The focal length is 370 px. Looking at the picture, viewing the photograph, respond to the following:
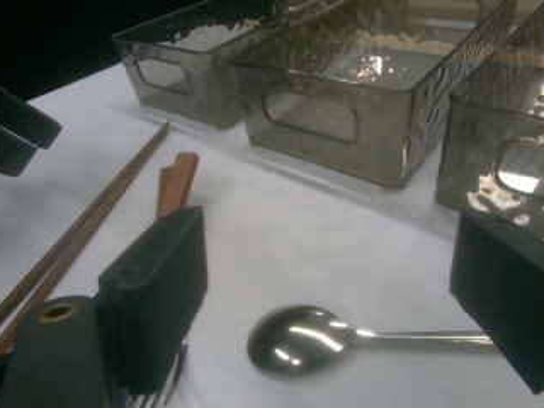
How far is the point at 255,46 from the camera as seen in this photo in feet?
1.028

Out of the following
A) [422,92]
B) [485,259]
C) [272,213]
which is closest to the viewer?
[485,259]

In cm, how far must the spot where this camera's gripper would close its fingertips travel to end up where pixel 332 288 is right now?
10.8

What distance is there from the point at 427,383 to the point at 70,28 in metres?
0.699

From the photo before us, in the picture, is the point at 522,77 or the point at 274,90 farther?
the point at 522,77

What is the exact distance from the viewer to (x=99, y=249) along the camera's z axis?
0.871 ft

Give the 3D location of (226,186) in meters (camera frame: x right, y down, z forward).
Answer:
(-0.035, -0.014, 0.298)

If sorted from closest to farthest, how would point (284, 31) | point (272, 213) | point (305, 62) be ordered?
1. point (272, 213)
2. point (284, 31)
3. point (305, 62)

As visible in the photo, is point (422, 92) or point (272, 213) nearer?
point (422, 92)

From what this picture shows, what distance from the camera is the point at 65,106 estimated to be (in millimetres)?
473

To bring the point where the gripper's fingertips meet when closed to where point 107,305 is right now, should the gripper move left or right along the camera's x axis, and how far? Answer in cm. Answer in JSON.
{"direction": "left", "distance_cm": 4.4}

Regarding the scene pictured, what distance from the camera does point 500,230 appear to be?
0.264ft

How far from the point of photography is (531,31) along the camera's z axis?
287 mm

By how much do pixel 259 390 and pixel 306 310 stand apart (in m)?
0.046

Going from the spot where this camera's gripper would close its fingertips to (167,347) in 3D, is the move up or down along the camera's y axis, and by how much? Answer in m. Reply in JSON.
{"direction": "down", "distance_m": 0.021}

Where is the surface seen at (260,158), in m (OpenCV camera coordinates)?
(-0.009, -0.039, 0.319)

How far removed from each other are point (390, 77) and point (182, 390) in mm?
363

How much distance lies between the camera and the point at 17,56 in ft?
1.911

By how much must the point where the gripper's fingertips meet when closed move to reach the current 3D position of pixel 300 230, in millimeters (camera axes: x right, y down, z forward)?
(3, 11, 137)

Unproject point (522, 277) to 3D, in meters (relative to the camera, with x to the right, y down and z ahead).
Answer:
(0.050, 0.015, 0.071)

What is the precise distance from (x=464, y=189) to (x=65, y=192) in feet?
1.028

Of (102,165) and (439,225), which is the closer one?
(439,225)

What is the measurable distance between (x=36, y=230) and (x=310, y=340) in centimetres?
23.1

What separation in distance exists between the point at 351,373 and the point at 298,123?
239 millimetres

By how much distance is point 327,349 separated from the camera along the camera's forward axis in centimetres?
18.3

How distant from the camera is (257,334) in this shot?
19.4 centimetres

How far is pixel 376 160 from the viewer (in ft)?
0.824
